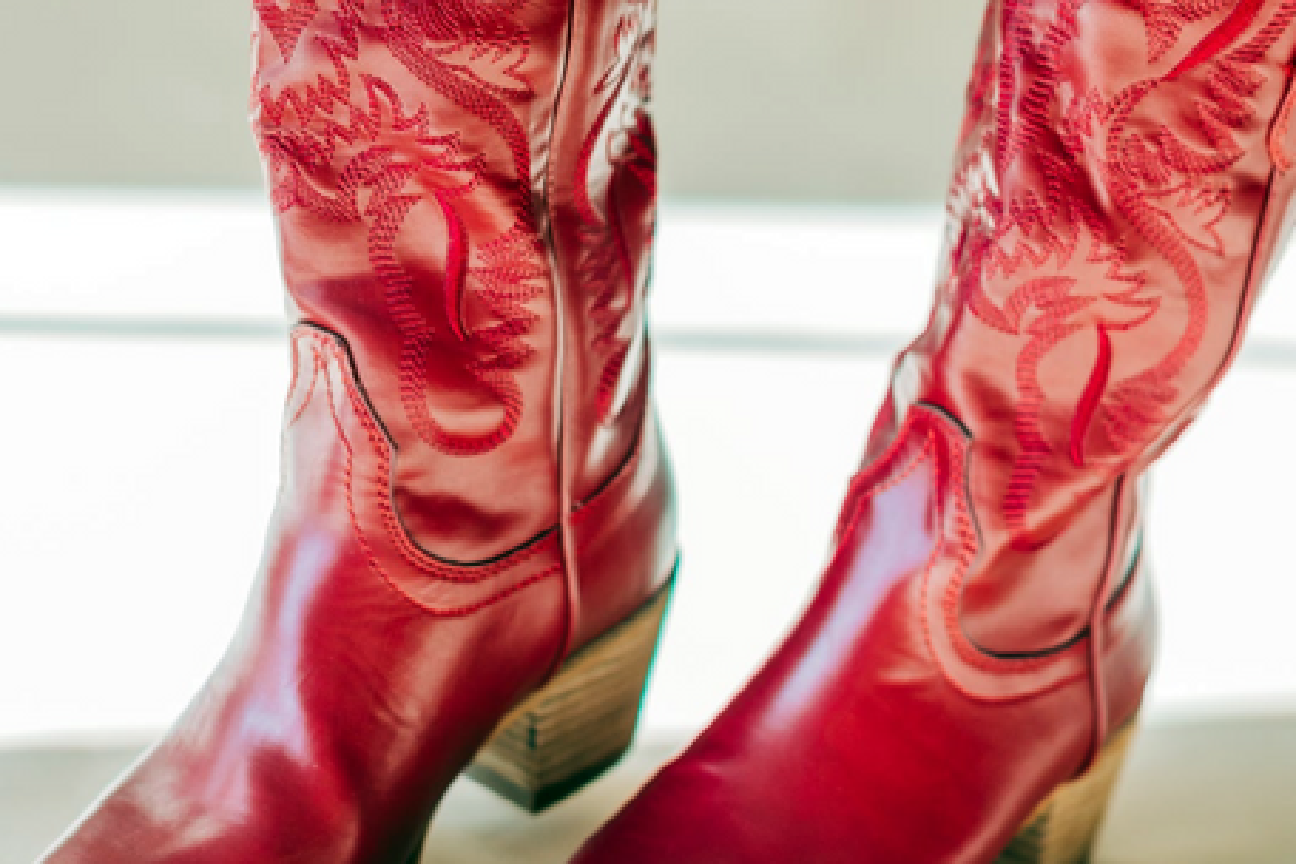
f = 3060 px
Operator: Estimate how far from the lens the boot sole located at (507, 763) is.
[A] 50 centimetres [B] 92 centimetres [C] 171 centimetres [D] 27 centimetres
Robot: B
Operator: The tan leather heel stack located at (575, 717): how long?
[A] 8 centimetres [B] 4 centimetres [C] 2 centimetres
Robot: A
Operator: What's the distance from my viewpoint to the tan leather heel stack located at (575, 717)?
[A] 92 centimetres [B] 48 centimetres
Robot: A
